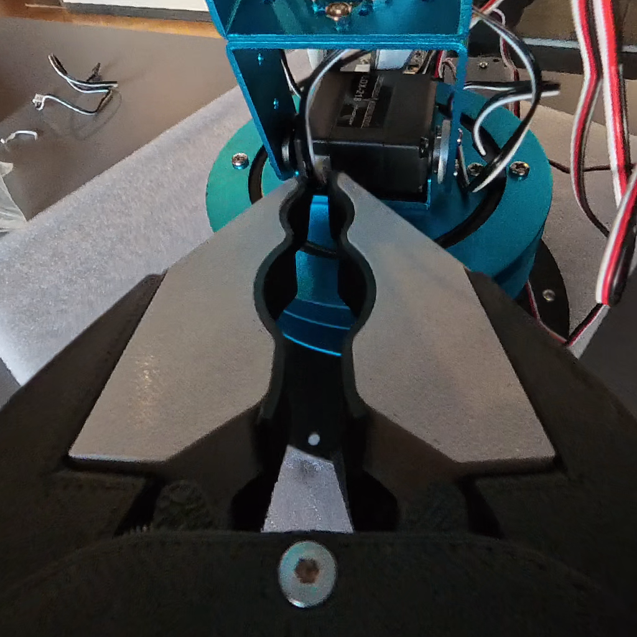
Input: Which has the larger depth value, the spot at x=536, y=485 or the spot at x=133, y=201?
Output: The spot at x=133, y=201.
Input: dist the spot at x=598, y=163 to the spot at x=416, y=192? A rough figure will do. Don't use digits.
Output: Seventeen centimetres.
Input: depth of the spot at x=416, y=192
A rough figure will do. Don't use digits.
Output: Fifteen centimetres.
